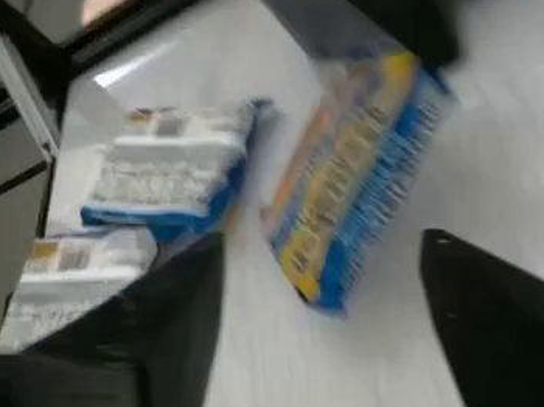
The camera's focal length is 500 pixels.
- the blue-and-yellow Maruchan packet near column 361, row 146 left or right of hand: right
- distance from camera to the blue-and-yellow Maruchan packet near column 361, row 146: 21.9 centimetres
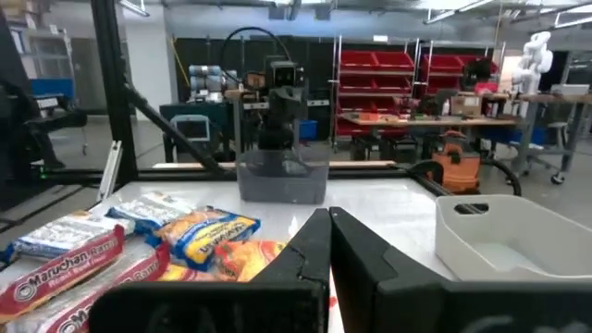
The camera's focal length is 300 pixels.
- the orange-red Maruchan packet near column 54, row 277 left or right of hand: left
- distance from camera to the orange-red Maruchan packet near column 54, row 277: 27.4 centimetres
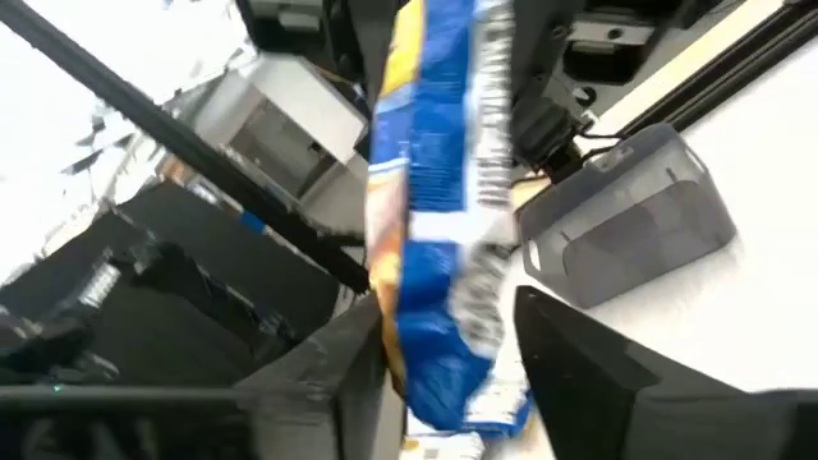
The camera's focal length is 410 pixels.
- distance from camera to the packet near column 441, row 228: 8.8 centimetres
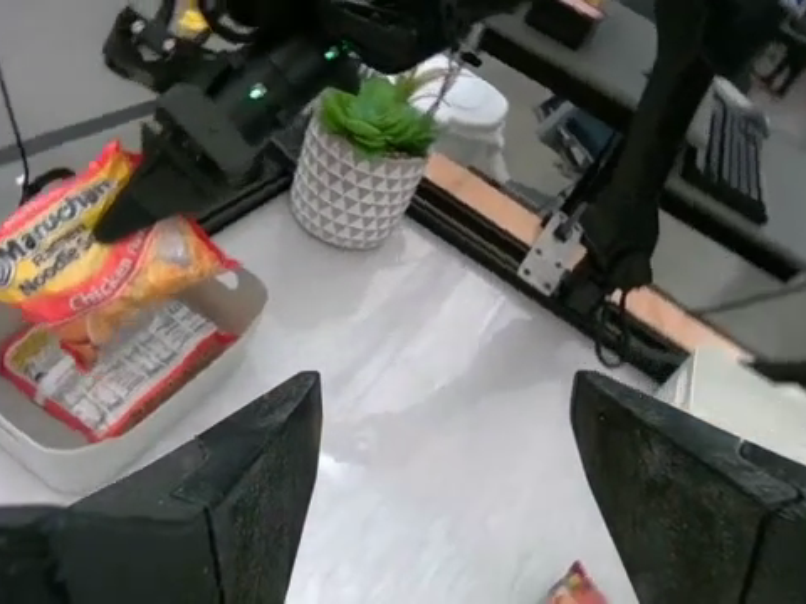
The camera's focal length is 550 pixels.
- distance from camera to the orange plastic noodle packet near column 83, row 284: 32.6 centimetres
